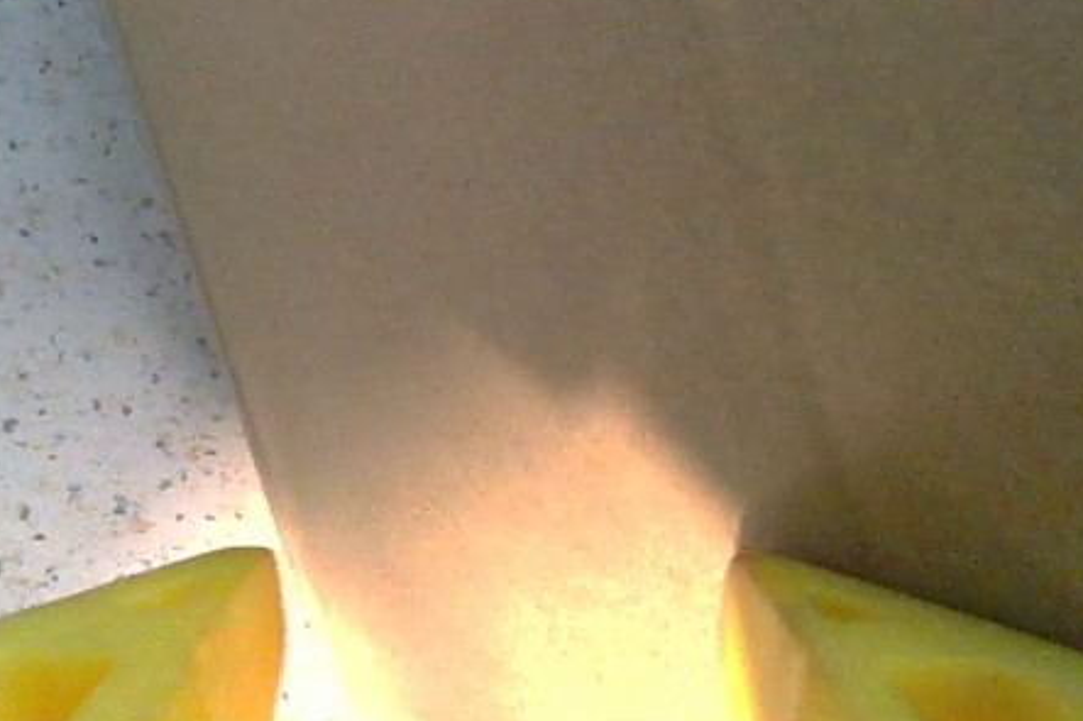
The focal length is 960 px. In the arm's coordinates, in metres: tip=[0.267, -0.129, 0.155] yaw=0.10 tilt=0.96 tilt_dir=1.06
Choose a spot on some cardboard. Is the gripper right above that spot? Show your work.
Cardboard: pixel (697, 86)
Spot straight below the gripper: (82, 551)
Error right in the picture ~ 0.002 m
Error up in the picture ~ 0.047 m
Picture right, in the arm's axes = (cos(yaw), sin(yaw)) = (cos(0.10), sin(0.10)) = (0.995, 0.100)
Picture up, in the arm's axes = (-sin(yaw), cos(yaw)) = (-0.100, 0.995)
Move = error right * picture right + error up * picture up = 0.002 * (0.995, 0.100) + 0.047 * (-0.100, 0.995) = (-0.003, 0.047) m
New position = tip + move = (0.267, -0.129) + (-0.003, 0.047) = (0.264, -0.082) m
Length of the move = sqrt((-0.003)**2 + 0.047**2) = 0.047 m
Lined up (within 0.02 m)? 0.047 >= 0.02, so no
